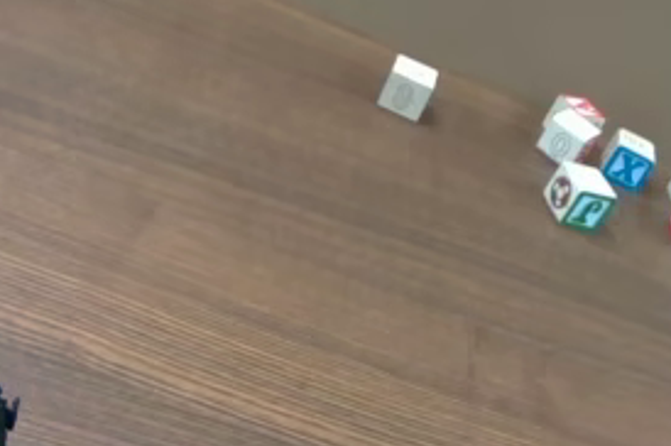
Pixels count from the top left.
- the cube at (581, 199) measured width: 1.7 inches.
